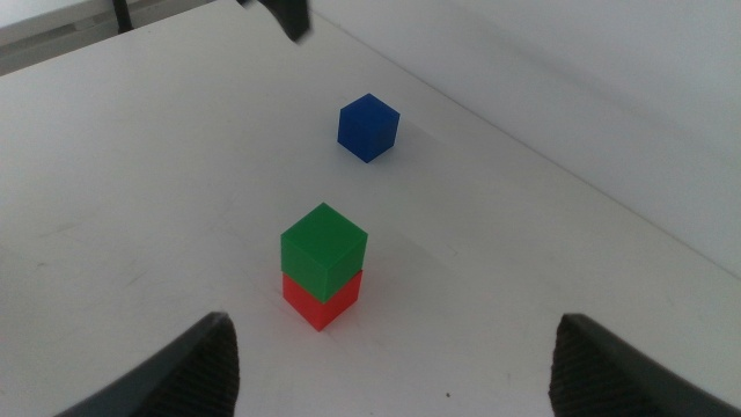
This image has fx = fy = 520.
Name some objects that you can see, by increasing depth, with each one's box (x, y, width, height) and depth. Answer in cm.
- green cube: [281, 203, 86, 100], 41.3 cm
- red cube: [283, 270, 79, 61], 46.3 cm
- blue cube: [338, 94, 61, 69], 59.1 cm

